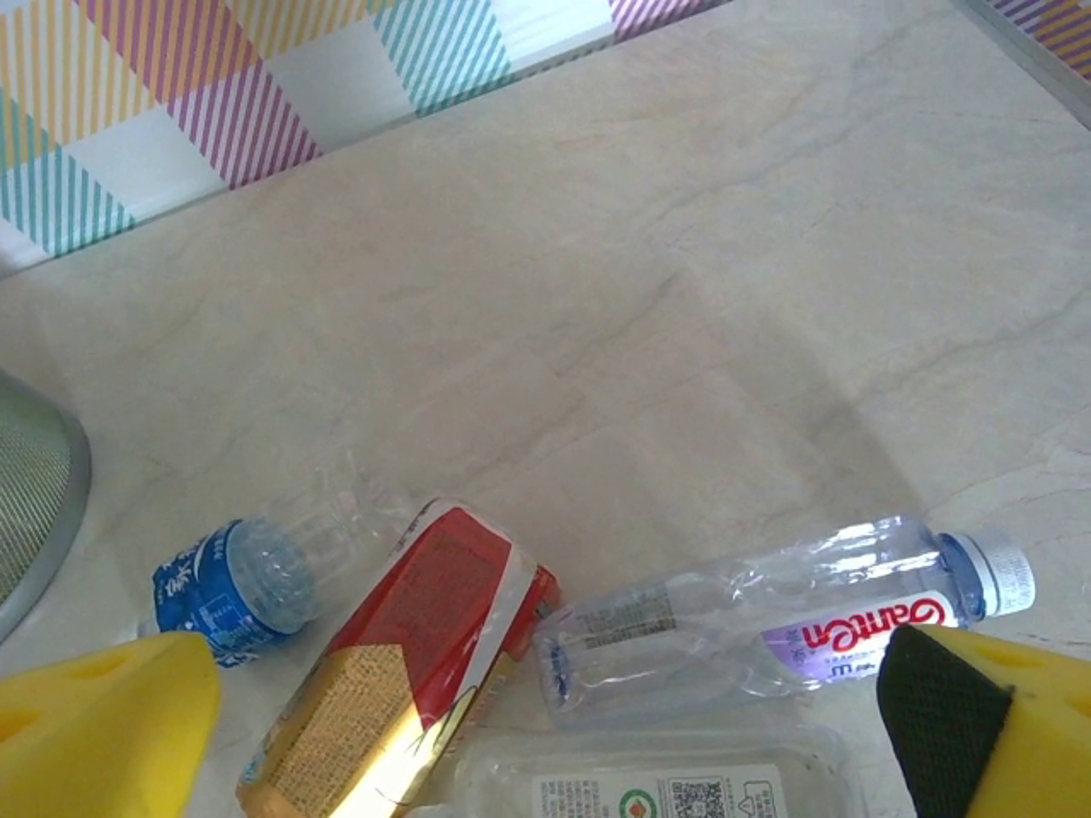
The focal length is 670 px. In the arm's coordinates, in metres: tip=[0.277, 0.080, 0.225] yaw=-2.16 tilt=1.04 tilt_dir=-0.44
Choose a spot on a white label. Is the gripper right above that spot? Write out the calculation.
White label: at (747, 791)
Spot straight below the gripper: (668, 763)
Offset right in the image ≈ 0.024 m
Offset up in the image ≈ -0.009 m
Image right, in the arm's axes = (cos(yaw), sin(yaw)) = (cos(-2.16), sin(-2.16)) = (-0.556, -0.831)
Image up, in the arm's axes = (-sin(yaw), cos(yaw)) = (0.831, -0.556)
Move = offset right * image right + offset up * image up = 0.024 * (-0.556, -0.831) + (-0.009) * (0.831, -0.556) = (-0.021, -0.015) m
Goal = tip + move = (0.277, 0.080) + (-0.021, -0.015) = (0.256, 0.065) m
Distance to move = sqrt((-0.021)^2 + (-0.015)^2) = 0.026 m
Lined up (within 0.02 m)? 0.026 >= 0.02, so no
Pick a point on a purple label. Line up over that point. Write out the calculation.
Purple label: at (842, 646)
Spot straight below the gripper: (668, 763)
Offset right in the image ≈ 0.064 m
Offset up in the image ≈ 0.034 m
Image right, in the arm's axes = (cos(yaw), sin(yaw)) = (cos(-2.16), sin(-2.16)) = (-0.556, -0.831)
Image up, in the arm's axes = (-sin(yaw), cos(yaw)) = (0.831, -0.556)
Move = offset right * image right + offset up * image up = 0.064 * (-0.556, -0.831) + 0.034 * (0.831, -0.556) = (-0.007, -0.072) m
Goal = tip + move = (0.277, 0.080) + (-0.007, -0.072) = (0.270, 0.008) m
Distance to move = sqrt((-0.007)^2 + (-0.072)^2) = 0.072 m
Lined up already (within 0.02 m)? 0.072 >= 0.02, so no
